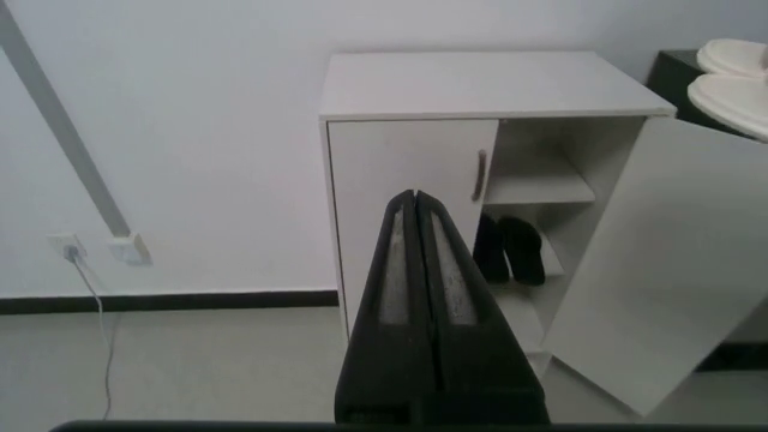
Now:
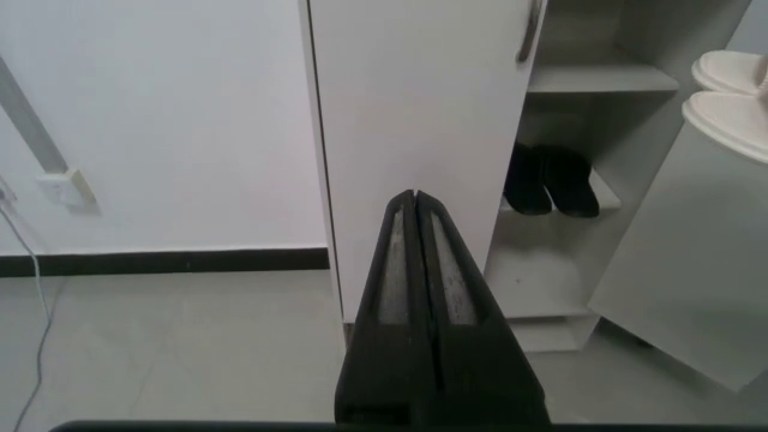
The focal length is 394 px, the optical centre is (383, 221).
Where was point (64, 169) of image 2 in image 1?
[127, 233]
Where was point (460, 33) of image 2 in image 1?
[432, 187]
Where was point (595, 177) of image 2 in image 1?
[545, 249]
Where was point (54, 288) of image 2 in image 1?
[111, 321]
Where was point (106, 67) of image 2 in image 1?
[168, 165]
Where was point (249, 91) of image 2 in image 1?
[277, 180]
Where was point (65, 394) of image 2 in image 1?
[132, 411]
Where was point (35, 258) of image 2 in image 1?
[98, 298]
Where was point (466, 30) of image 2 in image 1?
[436, 185]
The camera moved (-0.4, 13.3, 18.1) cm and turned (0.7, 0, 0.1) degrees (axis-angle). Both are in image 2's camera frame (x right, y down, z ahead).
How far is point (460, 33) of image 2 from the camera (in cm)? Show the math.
Match in image 1: (432, 187)
Lens distortion: small
Without the rotation = (432, 187) rotated by (-0.7, 0, -0.1) degrees = (432, 192)
Disparity in y = 192 - 33 = 159 px
Pixels from centre = 192 - 221 = -29 px
Depth = (focal length · move down - pixels from centre · move ahead) / disparity = (394 · 13.3 - (-29) · 18.1) / 159 = (5240.2 - (-524.9)) / 159 = 5765.1 / 159 = 36.3 cm
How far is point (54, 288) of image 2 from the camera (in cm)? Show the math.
Match in image 1: (111, 321)
Lens distortion: small
Without the rotation = (111, 321) rotated by (-0.7, 0, -0.1) degrees = (110, 327)
Disparity in x = 110 - 54 = 56 px
Pixels from centre = 110 - 383 = -273 px
Depth = (focal length · move right - pixels from centre · move ahead) / disparity = (394 · (-0.4) - (-273) · 18.1) / 56 = (-157.6 - (-4941.3)) / 56 = 4783.7 / 56 = 85.4 cm
